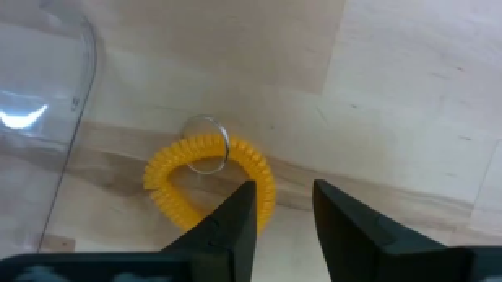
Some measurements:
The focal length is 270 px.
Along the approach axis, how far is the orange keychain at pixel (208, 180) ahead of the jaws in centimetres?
about 1.1 cm
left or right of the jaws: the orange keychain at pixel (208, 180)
left
